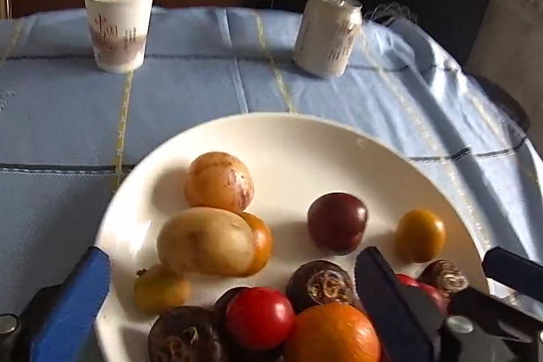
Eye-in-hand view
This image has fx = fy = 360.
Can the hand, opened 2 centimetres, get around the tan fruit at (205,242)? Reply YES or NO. NO
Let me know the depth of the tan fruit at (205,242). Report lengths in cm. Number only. 16.8
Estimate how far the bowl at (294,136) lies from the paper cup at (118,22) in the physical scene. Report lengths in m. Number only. 0.191
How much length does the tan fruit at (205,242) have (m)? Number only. 0.051
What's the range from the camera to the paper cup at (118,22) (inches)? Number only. 11.9
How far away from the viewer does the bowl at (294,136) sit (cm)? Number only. 27.4
